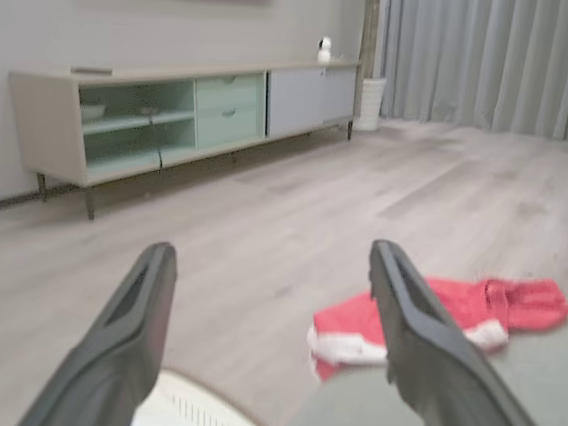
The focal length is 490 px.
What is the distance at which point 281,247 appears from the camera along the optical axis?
1588 millimetres

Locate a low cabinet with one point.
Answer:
(150, 121)

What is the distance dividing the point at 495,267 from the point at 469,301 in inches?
41.76

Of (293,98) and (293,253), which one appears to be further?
(293,98)

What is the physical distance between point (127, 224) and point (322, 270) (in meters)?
0.74

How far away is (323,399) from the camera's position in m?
0.43

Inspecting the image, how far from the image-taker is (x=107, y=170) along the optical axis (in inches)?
69.00

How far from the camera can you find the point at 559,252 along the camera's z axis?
1597 mm

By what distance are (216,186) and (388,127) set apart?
1.96m

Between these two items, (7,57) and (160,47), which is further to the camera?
(160,47)

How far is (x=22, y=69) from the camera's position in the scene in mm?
1795

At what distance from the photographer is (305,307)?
1241 mm

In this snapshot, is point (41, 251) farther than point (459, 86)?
No

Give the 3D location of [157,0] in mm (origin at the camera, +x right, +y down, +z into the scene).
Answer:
(-573, -962, 2189)

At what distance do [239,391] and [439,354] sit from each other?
0.94 meters

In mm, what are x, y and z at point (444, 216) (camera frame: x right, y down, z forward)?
(618, 13, 1903)

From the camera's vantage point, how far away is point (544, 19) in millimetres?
3360

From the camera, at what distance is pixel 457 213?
75.92 inches
